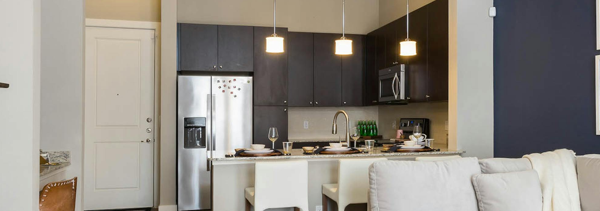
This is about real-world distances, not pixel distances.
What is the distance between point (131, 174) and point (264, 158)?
314 cm

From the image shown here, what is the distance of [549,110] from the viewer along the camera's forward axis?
3779 mm

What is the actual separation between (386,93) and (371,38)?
935mm

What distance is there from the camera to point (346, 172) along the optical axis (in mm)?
3537

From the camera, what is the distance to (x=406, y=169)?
2.81 meters

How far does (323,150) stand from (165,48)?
2563mm

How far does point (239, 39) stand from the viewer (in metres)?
6.14

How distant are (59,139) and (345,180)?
231cm

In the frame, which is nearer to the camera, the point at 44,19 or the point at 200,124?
the point at 44,19

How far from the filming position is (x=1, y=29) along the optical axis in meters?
2.79

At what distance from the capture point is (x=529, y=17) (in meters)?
4.01

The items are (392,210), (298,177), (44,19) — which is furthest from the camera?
(44,19)

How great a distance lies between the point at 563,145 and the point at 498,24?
1242 millimetres

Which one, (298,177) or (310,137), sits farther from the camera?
(310,137)

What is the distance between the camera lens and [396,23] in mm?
5657

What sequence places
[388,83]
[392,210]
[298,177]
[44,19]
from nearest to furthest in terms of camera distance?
[392,210], [298,177], [44,19], [388,83]

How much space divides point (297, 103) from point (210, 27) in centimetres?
128

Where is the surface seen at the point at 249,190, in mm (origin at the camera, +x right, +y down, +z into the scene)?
(-330, 588, 3753)

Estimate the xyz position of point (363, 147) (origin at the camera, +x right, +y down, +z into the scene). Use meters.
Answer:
(0.62, 0.40, 5.07)

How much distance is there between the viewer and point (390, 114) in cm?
658

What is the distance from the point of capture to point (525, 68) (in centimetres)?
404

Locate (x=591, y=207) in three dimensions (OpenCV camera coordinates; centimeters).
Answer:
(154, 54, 267)

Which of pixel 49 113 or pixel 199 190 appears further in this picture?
pixel 199 190
